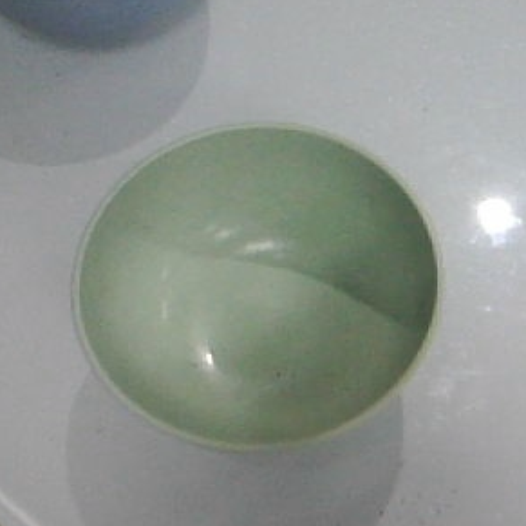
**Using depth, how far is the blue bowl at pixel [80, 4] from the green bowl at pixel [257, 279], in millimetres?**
137

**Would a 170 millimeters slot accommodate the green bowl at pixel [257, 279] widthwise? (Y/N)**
Y

